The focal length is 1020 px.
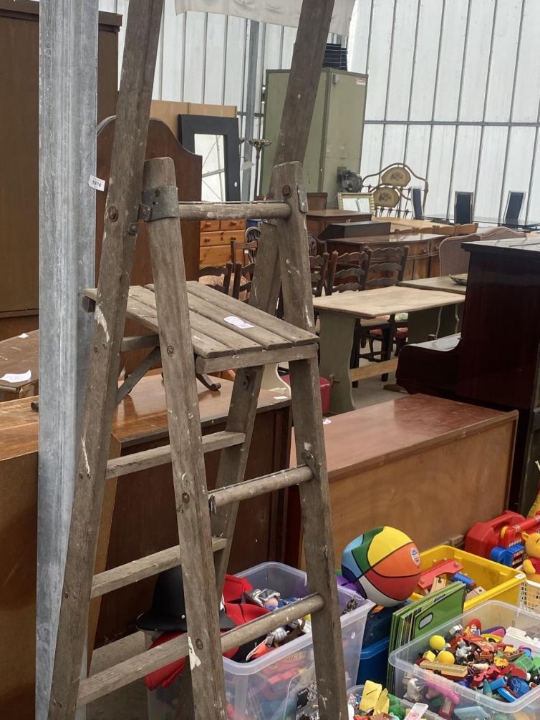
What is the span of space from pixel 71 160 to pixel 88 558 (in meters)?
0.85

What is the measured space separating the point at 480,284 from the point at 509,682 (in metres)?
2.06

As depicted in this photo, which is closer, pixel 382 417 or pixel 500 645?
pixel 500 645

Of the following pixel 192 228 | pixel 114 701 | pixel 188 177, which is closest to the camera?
pixel 114 701

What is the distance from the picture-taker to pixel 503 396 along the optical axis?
472cm

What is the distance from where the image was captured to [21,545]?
2403 millimetres

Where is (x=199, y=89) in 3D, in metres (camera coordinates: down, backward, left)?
(-4.58, -17.55, 1.20)

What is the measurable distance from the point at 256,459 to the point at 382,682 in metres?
0.84

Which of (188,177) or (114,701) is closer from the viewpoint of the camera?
(114,701)

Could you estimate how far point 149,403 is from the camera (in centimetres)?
309

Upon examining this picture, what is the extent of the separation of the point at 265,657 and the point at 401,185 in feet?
37.7

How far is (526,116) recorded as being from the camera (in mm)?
17409

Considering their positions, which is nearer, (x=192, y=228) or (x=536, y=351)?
(x=536, y=351)

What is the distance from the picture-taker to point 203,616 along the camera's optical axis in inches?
74.6

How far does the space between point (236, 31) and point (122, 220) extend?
1694 centimetres

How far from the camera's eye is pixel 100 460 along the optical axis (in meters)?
2.10

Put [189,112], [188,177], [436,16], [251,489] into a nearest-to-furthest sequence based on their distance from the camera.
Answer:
1. [251,489]
2. [188,177]
3. [189,112]
4. [436,16]

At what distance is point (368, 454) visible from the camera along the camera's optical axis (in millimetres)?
3773

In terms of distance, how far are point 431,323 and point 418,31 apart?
39.8 ft

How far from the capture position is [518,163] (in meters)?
17.6

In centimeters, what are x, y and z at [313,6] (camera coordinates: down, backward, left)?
(-73, -216, -9)

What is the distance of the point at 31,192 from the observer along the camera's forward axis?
4.54m

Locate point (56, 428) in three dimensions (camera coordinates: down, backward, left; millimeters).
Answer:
(156, -2302, 484)
